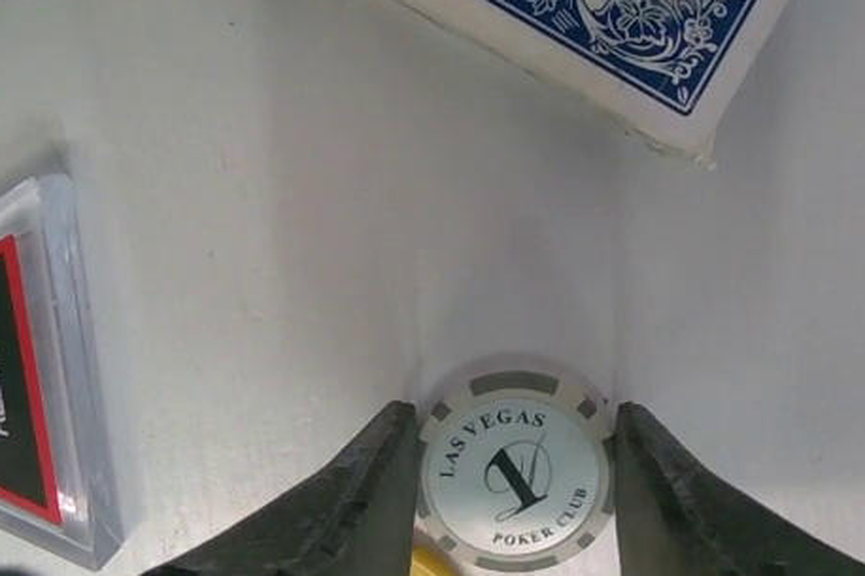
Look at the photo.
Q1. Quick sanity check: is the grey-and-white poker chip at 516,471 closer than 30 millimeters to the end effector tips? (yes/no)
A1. yes

